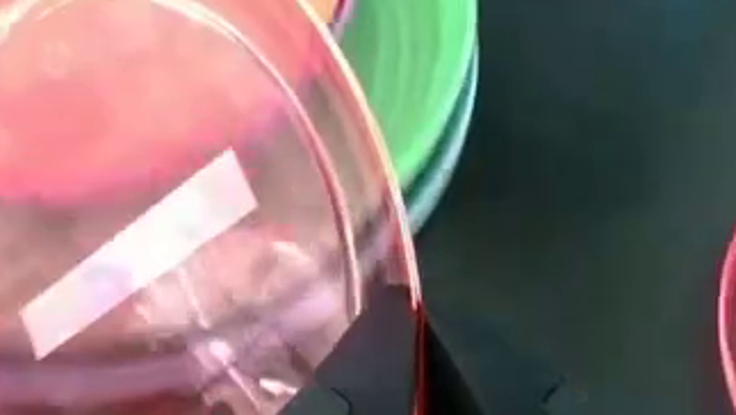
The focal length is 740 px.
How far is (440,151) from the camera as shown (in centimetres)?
25.1

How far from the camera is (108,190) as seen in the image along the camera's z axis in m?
0.154

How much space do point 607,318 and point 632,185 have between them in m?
0.054

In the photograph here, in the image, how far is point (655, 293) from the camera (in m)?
0.260

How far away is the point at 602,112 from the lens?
29.4 cm

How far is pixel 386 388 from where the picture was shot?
7.3cm

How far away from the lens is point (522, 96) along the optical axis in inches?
11.73

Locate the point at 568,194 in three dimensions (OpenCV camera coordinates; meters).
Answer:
(0.074, -0.005, 0.278)

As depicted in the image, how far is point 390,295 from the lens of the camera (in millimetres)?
102

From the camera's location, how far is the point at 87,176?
15.5 centimetres

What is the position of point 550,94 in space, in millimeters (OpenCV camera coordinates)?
(73, -46, 298)

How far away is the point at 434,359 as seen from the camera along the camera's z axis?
87mm

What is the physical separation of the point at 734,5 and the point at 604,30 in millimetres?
60

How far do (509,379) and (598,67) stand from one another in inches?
9.99

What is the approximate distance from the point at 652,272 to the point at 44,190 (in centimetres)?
20.2

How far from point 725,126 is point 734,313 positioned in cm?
7.8

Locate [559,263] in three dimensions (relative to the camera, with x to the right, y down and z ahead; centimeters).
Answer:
(6.7, 2.0, 26.5)
